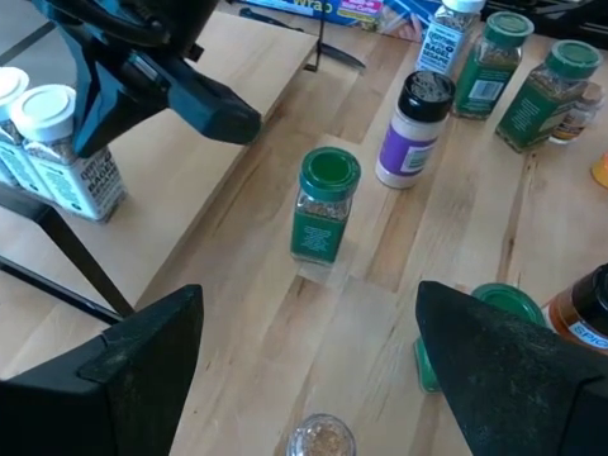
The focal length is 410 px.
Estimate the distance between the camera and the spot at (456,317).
89 mm
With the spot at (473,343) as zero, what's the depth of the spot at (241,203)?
330 mm
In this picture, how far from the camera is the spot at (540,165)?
474 mm
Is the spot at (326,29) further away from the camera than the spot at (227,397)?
yes
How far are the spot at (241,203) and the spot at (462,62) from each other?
359 mm
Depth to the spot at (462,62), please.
554 mm
